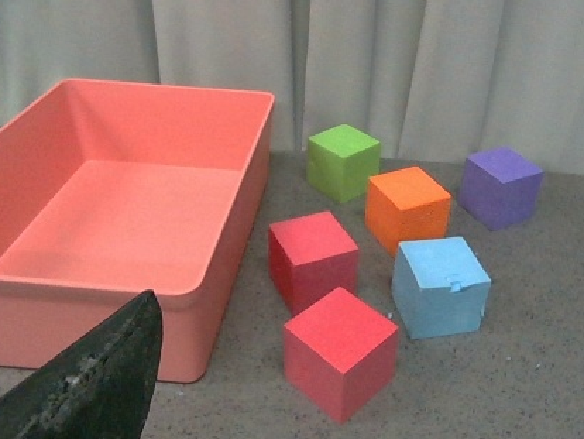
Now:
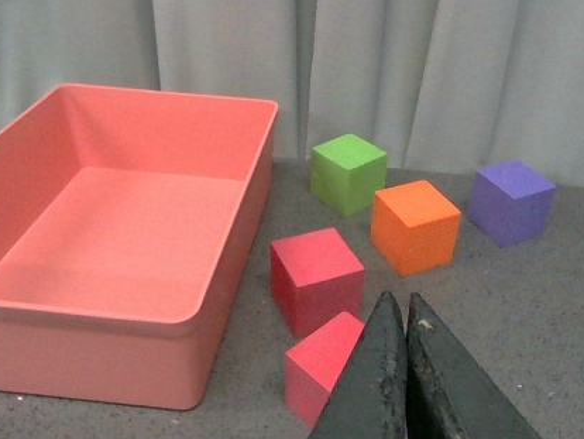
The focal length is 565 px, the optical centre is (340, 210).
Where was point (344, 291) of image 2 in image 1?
[339, 269]
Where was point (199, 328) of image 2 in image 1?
[202, 303]
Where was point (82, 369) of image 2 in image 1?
hidden
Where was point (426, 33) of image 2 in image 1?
[417, 25]
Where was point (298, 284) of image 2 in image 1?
[295, 263]
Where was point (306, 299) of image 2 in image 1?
[303, 278]
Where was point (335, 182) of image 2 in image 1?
[330, 170]
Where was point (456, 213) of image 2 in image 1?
[447, 197]
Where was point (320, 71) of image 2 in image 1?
[315, 63]
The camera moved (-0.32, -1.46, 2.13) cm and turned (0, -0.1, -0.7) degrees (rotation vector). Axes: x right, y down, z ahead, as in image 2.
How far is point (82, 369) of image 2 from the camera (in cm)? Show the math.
Match in image 1: hidden, so can't triangulate
Depth ≈ 37.2 cm
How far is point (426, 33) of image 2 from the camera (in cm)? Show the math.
Match in image 1: (417, 25)
Lens distortion: small
Corrected for the turn = (417, 25) rotated by (0, 0.1, 0.7) degrees = (420, 26)
Parallax in y = 26 - 33 = -7 px, too small to triangulate
Depth ≈ 63.3 cm
